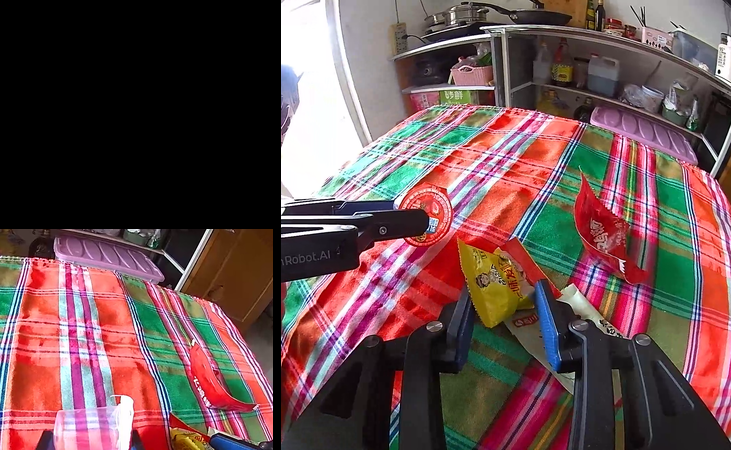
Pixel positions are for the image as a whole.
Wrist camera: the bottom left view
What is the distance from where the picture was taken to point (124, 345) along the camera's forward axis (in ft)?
0.718

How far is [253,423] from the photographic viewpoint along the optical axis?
227 mm

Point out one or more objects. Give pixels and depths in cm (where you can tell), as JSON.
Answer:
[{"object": "clear plastic cup", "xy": [92, 434]}, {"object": "purple lidded bin", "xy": [109, 257], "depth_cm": 98.2}, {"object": "wooden cabinet", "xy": [269, 243]}]

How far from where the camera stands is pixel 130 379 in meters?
0.186

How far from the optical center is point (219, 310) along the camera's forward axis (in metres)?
0.432

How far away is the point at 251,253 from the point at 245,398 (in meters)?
1.231

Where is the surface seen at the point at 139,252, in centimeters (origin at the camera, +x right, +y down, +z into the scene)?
(3.6, -52.1, 122.5)

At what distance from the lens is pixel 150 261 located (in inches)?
46.66

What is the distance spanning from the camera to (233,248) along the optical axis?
1101mm

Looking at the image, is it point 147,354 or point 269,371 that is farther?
point 269,371

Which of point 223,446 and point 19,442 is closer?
point 19,442

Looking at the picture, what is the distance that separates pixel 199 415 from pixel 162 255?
121.0 cm

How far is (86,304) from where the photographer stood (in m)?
0.239

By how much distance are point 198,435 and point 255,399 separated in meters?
0.163

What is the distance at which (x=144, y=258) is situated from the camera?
120.2 cm

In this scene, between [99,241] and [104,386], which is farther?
[99,241]

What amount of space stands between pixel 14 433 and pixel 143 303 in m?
0.233

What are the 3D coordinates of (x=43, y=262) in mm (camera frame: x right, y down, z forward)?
(-123, -114, 275)
